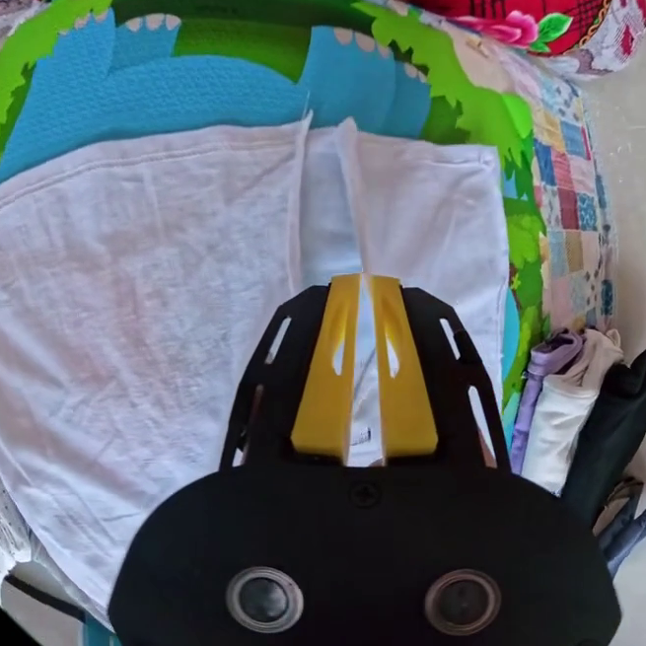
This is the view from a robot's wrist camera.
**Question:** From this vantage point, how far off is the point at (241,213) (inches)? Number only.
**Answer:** 9.7

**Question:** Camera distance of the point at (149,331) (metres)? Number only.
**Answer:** 0.242

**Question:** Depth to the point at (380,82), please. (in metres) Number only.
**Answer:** 0.251

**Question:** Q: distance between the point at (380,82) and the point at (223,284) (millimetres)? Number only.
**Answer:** 302

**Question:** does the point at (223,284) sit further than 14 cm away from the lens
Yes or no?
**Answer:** Yes

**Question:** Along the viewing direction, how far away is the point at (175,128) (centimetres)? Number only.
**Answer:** 21.2

